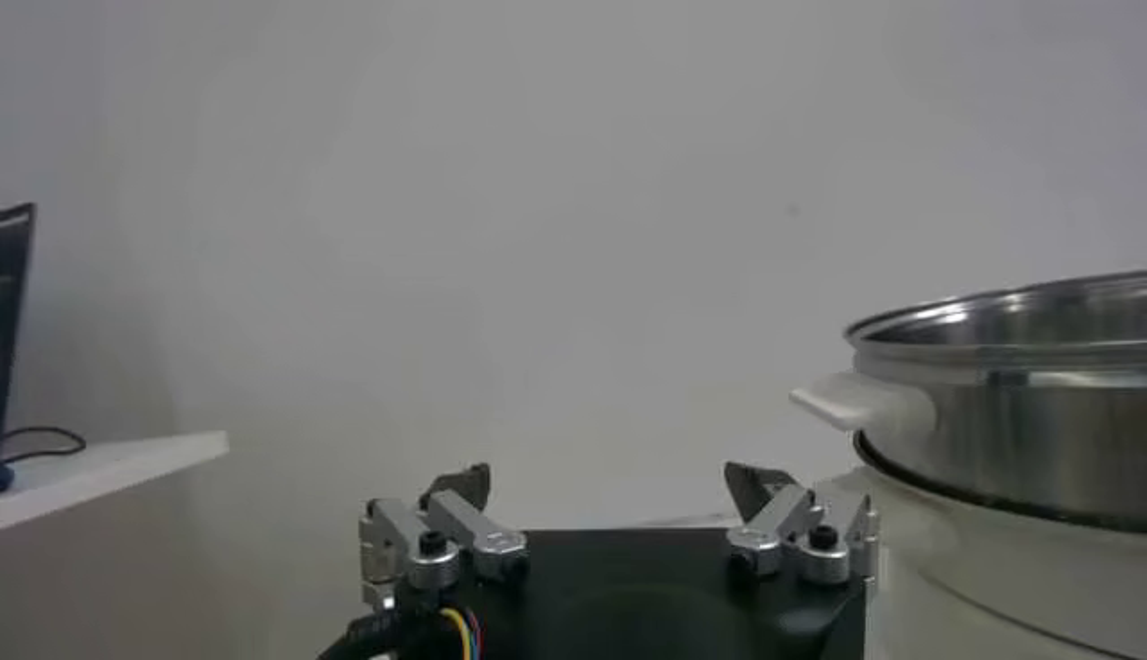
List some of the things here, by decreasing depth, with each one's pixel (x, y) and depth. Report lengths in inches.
1. black monitor: [17, 223]; 22.8 in
2. white shelf: [42, 485]; 16.1 in
3. stainless steel steamer pot: [1033, 399]; 9.6 in

